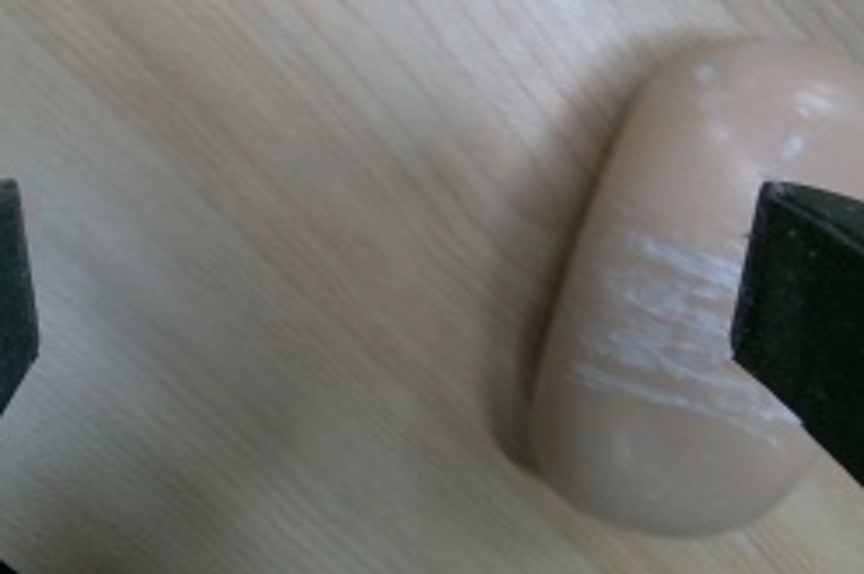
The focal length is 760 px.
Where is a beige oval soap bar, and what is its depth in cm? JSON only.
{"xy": [673, 449], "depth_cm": 12.8}
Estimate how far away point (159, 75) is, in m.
0.131
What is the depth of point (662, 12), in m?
0.137
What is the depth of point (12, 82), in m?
0.129
